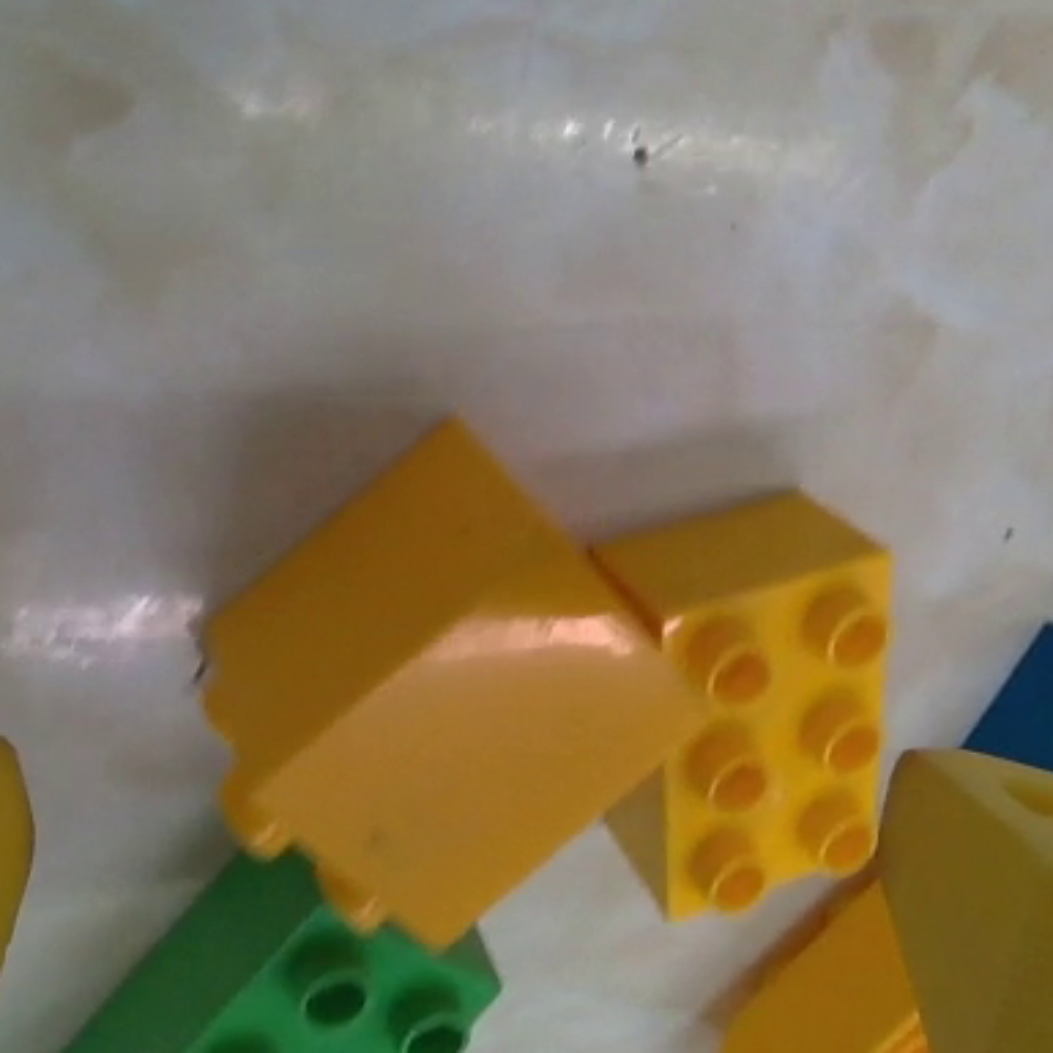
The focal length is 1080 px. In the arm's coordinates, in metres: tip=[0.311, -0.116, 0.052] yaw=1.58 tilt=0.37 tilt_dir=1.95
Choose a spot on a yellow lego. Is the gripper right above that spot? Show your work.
Yellow lego: at (438, 696)
Spot straight below the gripper: (424, 740)
Gap right in the image: about 0.002 m
Gap up in the image: about 0.005 m
Image right, in the arm's axes = (cos(yaw), sin(yaw)) = (cos(1.58), sin(1.58)) = (-0.009, 1.000)
Image up, in the arm's axes = (-sin(yaw), cos(yaw)) = (-1.000, -0.009)
Move = gap right * image right + gap up * image up = 0.002 * (-0.009, 1.000) + 0.005 * (-1.000, -0.009) = (-0.005, 0.002) m
New position = tip + move = (0.311, -0.116) + (-0.005, 0.002) = (0.306, -0.114) m
Distance to move = sqrt((-0.005)^2 + 0.002^2) = 0.005 m
Lined up (within 0.02 m)? 0.005 < 0.02, so yes
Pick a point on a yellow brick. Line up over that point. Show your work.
Yellow brick: at (767, 594)
Spot straight below the gripper: (424, 740)
Gap right in the image: about 0.047 m
Gap up in the image: about 0.002 m
Image right, in the arm's axes = (cos(yaw), sin(yaw)) = (cos(1.58), sin(1.58)) = (-0.009, 1.000)
Image up, in the arm's axes = (-sin(yaw), cos(yaw)) = (-1.000, -0.009)
Move = gap right * image right + gap up * image up = 0.047 * (-0.009, 1.000) + 0.002 * (-1.000, -0.009) = (-0.002, 0.047) m
New position = tip + move = (0.311, -0.116) + (-0.002, 0.047) = (0.309, -0.069) m
Distance to move = sqrt((-0.002)^2 + 0.047^2) = 0.047 m
Already lined up (within 0.02 m)? 0.047 >= 0.02, so no
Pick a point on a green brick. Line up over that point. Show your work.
Green brick: at (255, 972)
Spot straight below the gripper: (424, 740)
Gap right in the image: about -0.015 m
Gap up in the image: about -0.036 m
Image right, in the arm's axes = (cos(yaw), sin(yaw)) = (cos(1.58), sin(1.58)) = (-0.009, 1.000)
Image up, in the arm's axes = (-sin(yaw), cos(yaw)) = (-1.000, -0.009)
Move = gap right * image right + gap up * image up = -0.015 * (-0.009, 1.000) + (-0.036) * (-1.000, -0.009) = (0.036, -0.015) m
New position = tip + move = (0.311, -0.116) + (0.036, -0.015) = (0.347, -0.131) m
Distance to move = sqrt(0.036^2 + (-0.015)^2) = 0.039 m
Already lined up (within 0.02 m)? 0.039 >= 0.02, so no
